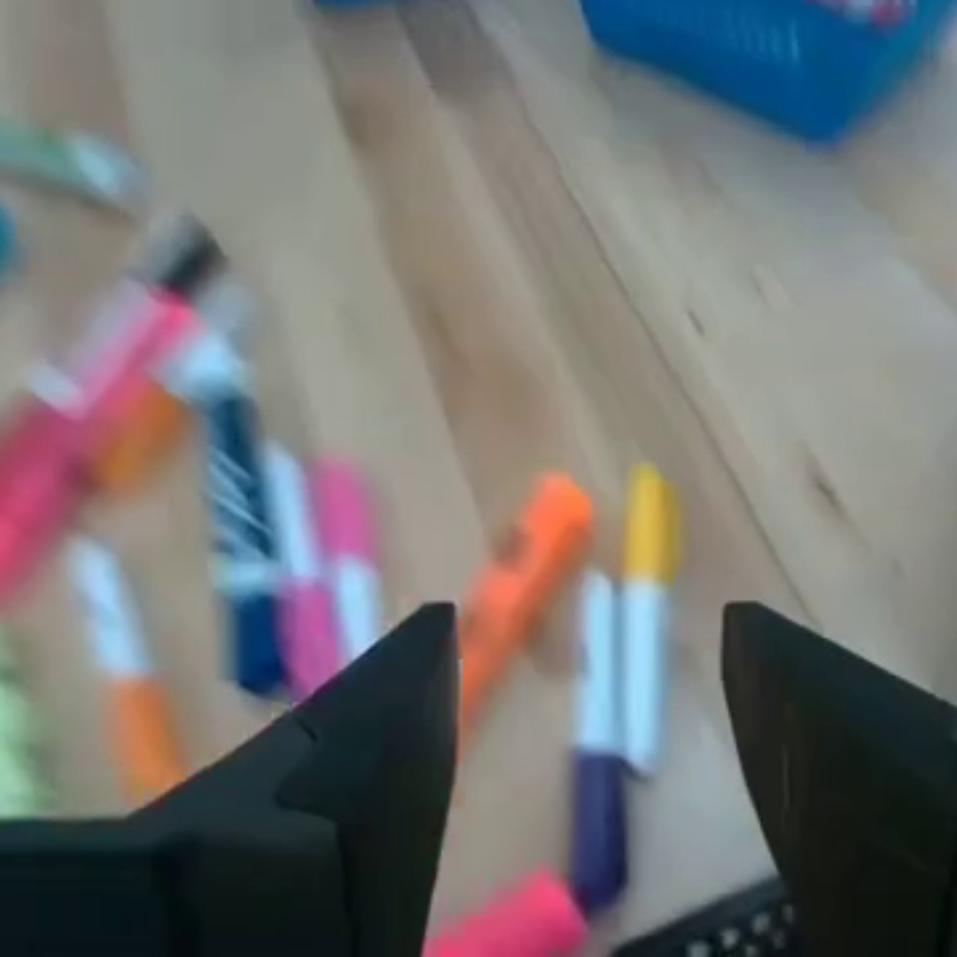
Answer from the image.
- For the slowest grab of the blue basket seen at column 804, row 65, should the gripper parked at the right or left edge of the picture be used?
= left
- After a horizontal flip (left swapped with right), which half of the image would the part of the blue basket seen at column 804, row 65 be in, right or left?
= left
- From the camera's view, which of the two is not the rightmost: the pink marker seen at column 341, row 495 or the yellow-capped marker seen at column 655, row 522?
= the pink marker
- Hooking the yellow-capped marker seen at column 655, row 522 and towing it leftward across the picture would take it which way, toward the centre or away from the centre?
= toward the centre
